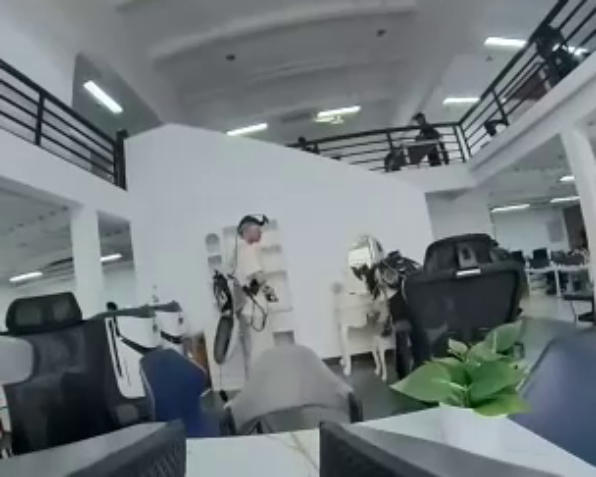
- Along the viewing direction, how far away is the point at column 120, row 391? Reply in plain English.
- About 7.0 ft.
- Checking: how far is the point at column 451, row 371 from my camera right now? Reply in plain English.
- Depth: 1.2 ft.
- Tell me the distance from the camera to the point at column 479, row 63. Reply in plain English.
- That's 18.8 ft.
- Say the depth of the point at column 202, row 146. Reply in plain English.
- Maybe 12.4 ft.
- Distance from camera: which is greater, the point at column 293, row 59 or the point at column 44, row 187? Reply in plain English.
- The point at column 293, row 59 is farther.
